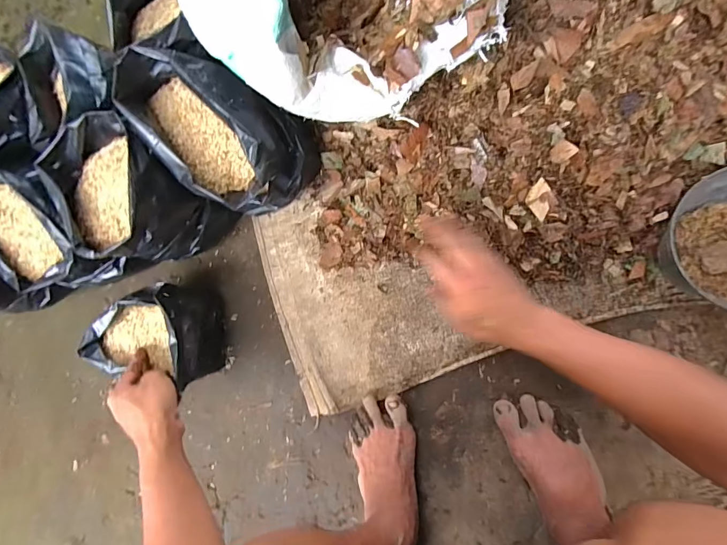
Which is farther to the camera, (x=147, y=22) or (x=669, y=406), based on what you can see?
(x=147, y=22)

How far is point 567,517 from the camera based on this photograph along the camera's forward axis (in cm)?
46.6

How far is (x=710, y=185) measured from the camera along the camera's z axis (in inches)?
17.26

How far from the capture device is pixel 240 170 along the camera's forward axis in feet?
1.62

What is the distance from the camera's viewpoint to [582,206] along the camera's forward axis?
1.661ft

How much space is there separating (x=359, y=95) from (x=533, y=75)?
0.706 ft

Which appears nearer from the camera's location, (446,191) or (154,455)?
(154,455)

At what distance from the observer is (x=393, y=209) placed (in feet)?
1.82

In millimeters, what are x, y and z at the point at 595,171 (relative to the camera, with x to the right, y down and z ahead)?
(300, -130, 520)

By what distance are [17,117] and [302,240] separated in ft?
1.30

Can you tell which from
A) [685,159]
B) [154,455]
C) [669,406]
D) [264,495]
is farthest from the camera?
[264,495]

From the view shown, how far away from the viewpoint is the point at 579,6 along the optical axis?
443mm

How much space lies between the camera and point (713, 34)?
43.4cm

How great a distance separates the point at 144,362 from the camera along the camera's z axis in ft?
1.79

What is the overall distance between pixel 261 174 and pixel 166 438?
31.4 centimetres

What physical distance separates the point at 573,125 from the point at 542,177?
0.07 m

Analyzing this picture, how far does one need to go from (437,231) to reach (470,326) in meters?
0.12

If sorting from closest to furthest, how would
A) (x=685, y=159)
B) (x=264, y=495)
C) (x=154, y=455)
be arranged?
1. (x=154, y=455)
2. (x=685, y=159)
3. (x=264, y=495)

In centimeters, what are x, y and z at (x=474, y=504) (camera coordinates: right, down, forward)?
(14.9, 31.2, 54.3)

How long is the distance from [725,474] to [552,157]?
1.208 feet

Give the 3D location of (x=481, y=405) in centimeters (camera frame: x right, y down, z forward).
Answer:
(16.2, 18.3, 55.3)

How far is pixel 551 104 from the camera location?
495mm

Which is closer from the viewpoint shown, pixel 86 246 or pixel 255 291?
pixel 86 246
